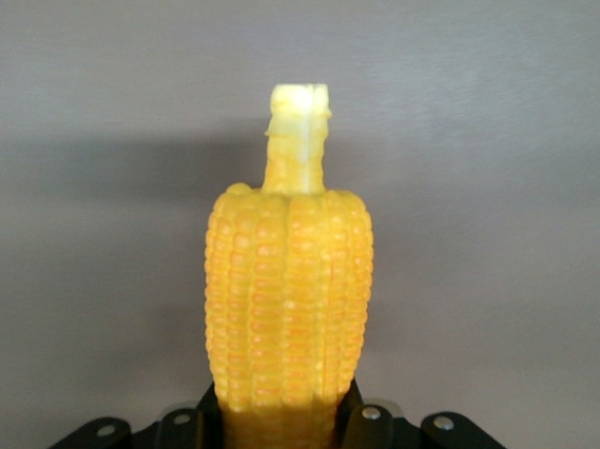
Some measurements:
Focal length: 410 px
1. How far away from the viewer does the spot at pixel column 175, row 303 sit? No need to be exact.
22 centimetres.
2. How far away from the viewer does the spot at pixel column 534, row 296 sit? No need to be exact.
20 centimetres.
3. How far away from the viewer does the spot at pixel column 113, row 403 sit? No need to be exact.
23 centimetres.
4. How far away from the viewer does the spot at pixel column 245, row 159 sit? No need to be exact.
20 centimetres.
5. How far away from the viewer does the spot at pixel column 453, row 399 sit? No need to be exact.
22 centimetres.
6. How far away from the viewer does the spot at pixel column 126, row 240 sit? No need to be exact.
21 centimetres.
